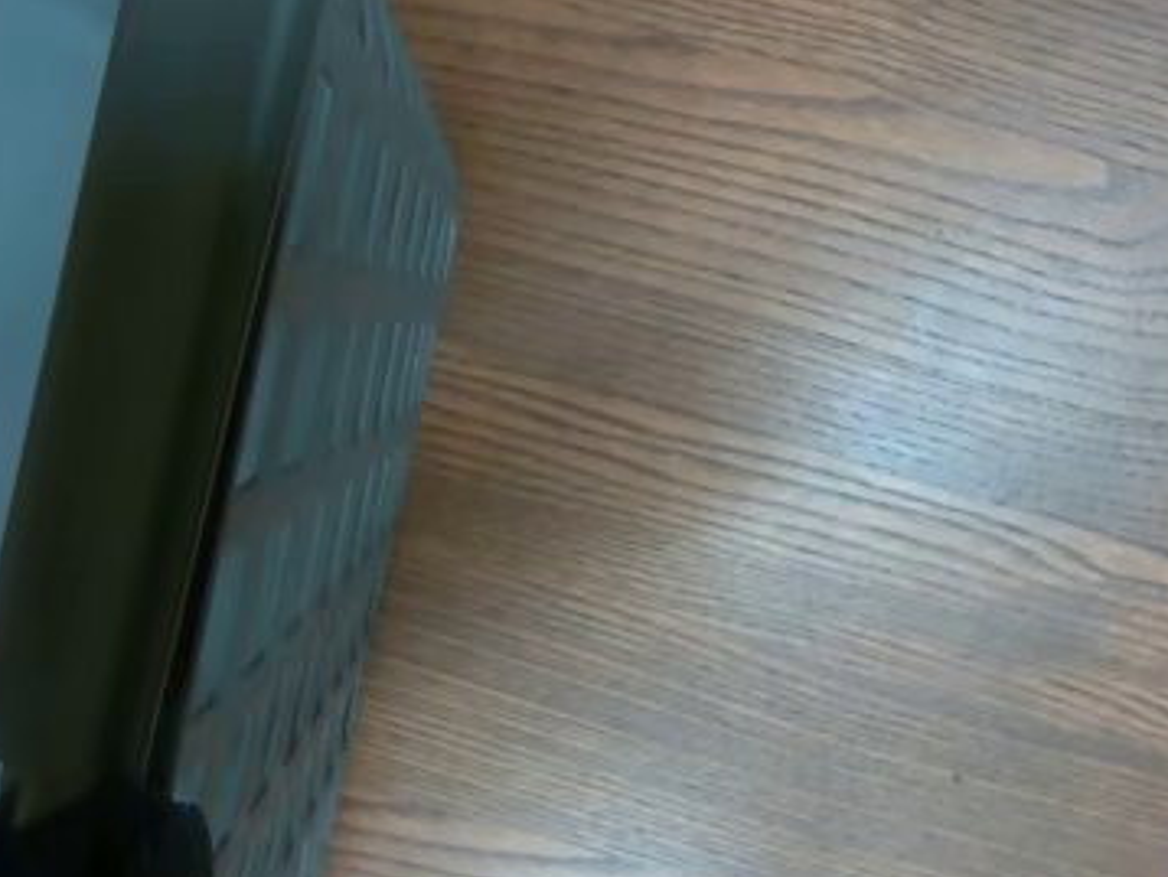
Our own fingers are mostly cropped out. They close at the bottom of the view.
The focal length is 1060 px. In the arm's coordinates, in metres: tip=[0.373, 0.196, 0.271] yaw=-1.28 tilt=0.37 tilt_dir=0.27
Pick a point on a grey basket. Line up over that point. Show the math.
Grey basket: pixel (148, 272)
Spot straight below the gripper: (680, 496)
Offset right in the picture ≈ -0.050 m
Offset up in the picture ≈ 0.052 m
Picture right, in the arm's axes = (cos(yaw), sin(yaw)) = (cos(-1.28), sin(-1.28)) = (0.287, -0.958)
Picture up, in the arm's axes = (-sin(yaw), cos(yaw)) = (0.958, 0.287)
Move = offset right * picture right + offset up * picture up = -0.050 * (0.287, -0.958) + 0.052 * (0.958, 0.287) = (0.035, 0.063) m
Target = tip + move = (0.373, 0.196) + (0.035, 0.063) = (0.408, 0.259) m
Length of the move = sqrt(0.035^2 + 0.063^2) = 0.072 m
Lined up before the move (within 0.02 m)? 0.072 >= 0.02, so no
